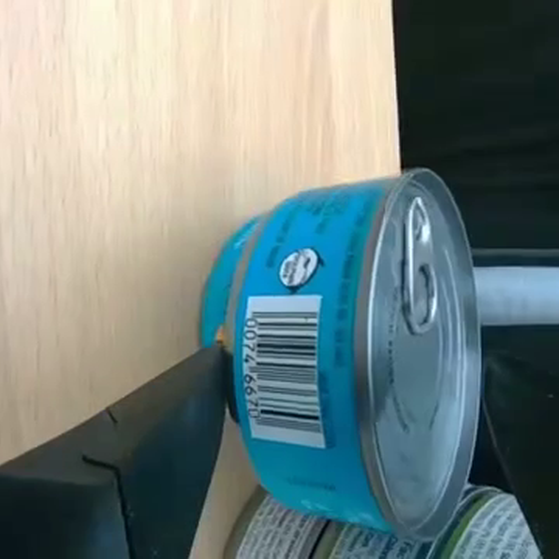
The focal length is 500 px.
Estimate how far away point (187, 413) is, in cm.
7.8
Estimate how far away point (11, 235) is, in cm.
11.4
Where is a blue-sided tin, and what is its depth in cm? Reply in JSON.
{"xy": [339, 295], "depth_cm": 10.3}
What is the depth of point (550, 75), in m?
0.97
